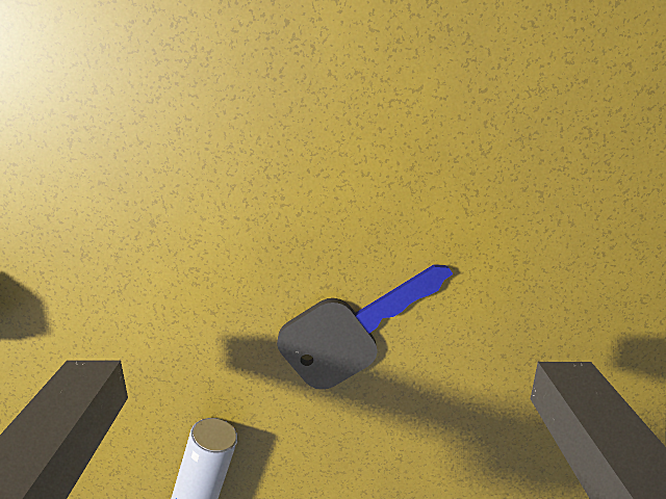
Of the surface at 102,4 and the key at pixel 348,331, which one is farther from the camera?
the key at pixel 348,331
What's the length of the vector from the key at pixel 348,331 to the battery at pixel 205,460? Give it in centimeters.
about 5.6 centimeters
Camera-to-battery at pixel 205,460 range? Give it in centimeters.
about 13.5 centimeters
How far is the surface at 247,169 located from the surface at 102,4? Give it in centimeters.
about 4.9 centimeters
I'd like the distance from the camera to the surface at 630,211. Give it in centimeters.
about 12.6 centimeters
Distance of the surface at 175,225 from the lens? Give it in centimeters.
about 12.5 centimeters
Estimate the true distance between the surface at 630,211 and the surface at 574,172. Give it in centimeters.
about 2.0 centimeters
